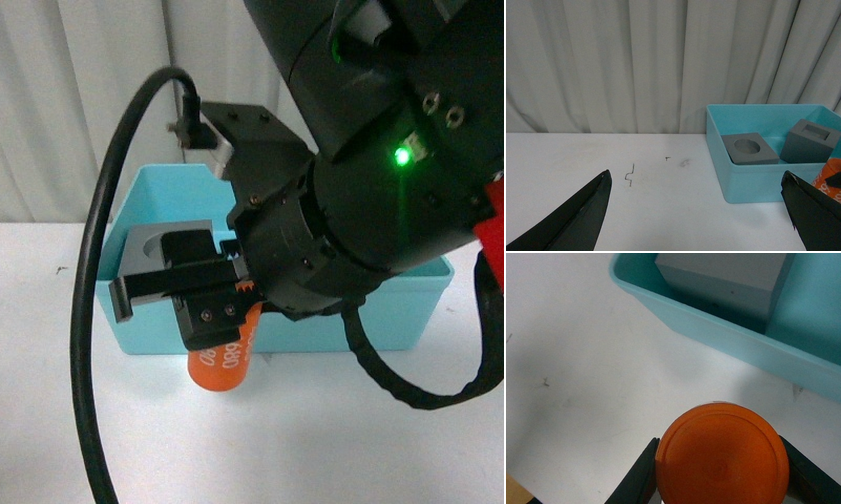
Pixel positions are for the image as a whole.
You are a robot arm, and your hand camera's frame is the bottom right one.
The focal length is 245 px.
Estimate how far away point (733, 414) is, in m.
0.086
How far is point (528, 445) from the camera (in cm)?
28.7
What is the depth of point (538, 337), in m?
0.307
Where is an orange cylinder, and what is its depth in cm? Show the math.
Position in the image: (721, 468)
Opposite edges: (655, 467), (788, 467)
Size in the image = 788 - 655 = 133 px
Physical size ≈ 4.5 cm
Depth = focal length · physical size / size in the image = 245 · 4.5 / 133 = 8.3 cm
